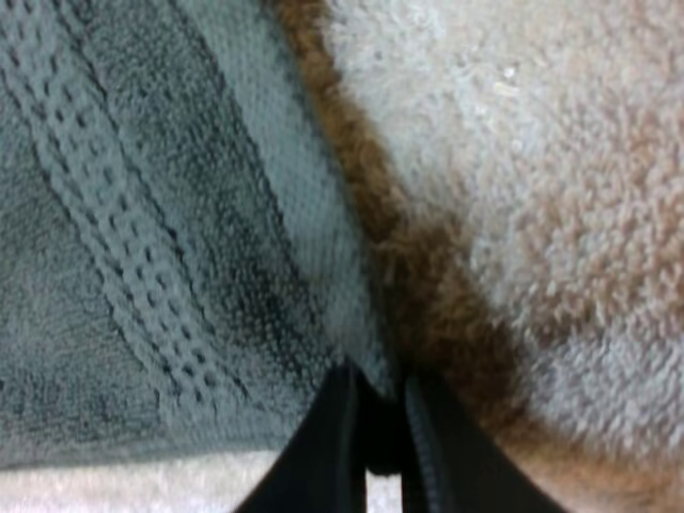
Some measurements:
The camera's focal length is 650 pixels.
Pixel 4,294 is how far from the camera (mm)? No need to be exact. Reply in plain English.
The camera is separated from pixel 4,294 by 157 millimetres.
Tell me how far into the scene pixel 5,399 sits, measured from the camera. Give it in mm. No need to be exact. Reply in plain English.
From the lens, pixel 5,399 is about 170 millimetres away.
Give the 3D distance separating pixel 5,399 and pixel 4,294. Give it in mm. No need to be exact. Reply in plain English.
The vector from pixel 5,399 to pixel 4,294 has a length of 31 millimetres.
